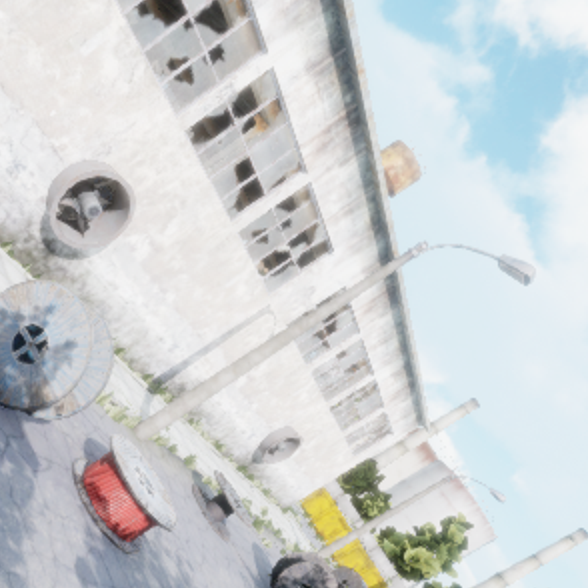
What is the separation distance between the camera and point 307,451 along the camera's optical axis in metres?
33.6

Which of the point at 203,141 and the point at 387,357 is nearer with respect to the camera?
the point at 387,357

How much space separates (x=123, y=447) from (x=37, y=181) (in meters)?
7.52

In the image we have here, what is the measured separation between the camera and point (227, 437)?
28.3 meters

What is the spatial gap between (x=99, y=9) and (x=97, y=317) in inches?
277

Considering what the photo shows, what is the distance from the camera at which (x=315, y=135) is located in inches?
761

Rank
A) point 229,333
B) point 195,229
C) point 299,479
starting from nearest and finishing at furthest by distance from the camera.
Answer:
point 195,229, point 229,333, point 299,479

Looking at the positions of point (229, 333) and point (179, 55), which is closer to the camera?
point (229, 333)

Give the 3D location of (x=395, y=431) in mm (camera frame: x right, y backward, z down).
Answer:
(5730, -37631, 8119)

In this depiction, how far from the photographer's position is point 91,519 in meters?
9.97

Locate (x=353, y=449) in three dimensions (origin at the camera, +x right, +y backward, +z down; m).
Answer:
(3.51, -38.84, 9.55)

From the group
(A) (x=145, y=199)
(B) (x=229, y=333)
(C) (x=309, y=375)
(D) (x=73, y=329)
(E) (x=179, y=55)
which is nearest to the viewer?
(D) (x=73, y=329)

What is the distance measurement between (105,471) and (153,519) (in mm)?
1228

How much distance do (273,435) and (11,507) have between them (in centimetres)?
2282

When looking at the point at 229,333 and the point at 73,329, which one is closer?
the point at 73,329

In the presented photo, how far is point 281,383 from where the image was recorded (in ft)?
90.2

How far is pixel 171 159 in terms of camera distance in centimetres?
1714

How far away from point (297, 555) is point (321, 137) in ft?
41.7

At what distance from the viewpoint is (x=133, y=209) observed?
1663cm

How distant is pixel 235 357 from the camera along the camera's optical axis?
963 inches

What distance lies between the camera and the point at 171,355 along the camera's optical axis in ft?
73.3

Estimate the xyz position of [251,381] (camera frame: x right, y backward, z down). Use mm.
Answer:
(-1807, -26170, 3653)

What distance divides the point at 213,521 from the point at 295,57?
12.7 metres
